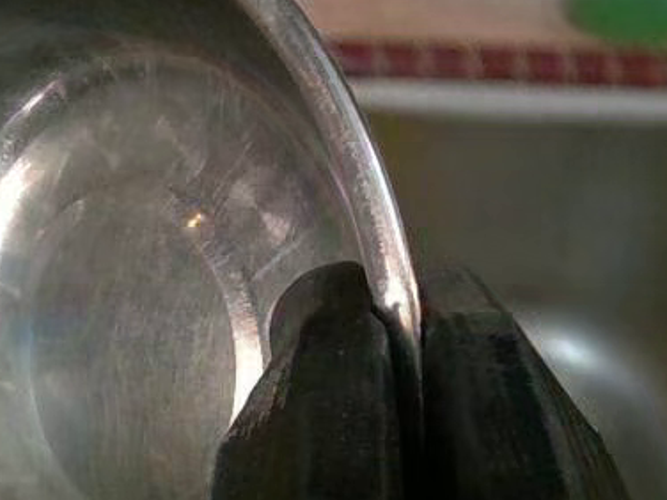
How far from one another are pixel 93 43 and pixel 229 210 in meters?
0.046

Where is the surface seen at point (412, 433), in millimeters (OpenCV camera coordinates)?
(8, 20, 75)

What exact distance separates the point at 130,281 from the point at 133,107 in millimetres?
35

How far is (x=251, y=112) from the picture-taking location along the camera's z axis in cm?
12.3

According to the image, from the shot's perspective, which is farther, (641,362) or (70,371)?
(641,362)

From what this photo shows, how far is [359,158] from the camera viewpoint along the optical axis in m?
0.080

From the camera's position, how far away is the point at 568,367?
33.8 cm

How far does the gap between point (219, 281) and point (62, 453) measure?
0.062 metres

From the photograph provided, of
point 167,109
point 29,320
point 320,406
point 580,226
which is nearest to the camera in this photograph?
point 320,406

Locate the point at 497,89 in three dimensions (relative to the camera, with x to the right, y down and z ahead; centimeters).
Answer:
(6.3, -6.2, 27.2)

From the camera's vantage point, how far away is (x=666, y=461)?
30.9 centimetres

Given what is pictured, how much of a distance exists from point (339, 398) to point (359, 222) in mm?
23

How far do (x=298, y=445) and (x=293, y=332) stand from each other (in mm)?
17

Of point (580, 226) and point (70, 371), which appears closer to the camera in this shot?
point (70, 371)

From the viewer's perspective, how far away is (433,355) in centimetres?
7.4

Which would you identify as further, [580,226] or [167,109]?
[580,226]

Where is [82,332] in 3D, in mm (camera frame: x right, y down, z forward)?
(-55, 18, 152)

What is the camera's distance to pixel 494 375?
0.069 m

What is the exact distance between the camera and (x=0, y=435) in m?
0.168

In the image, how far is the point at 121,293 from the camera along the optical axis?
0.145 meters

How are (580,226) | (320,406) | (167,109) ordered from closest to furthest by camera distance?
(320,406) → (167,109) → (580,226)

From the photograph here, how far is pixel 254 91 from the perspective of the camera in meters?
0.121
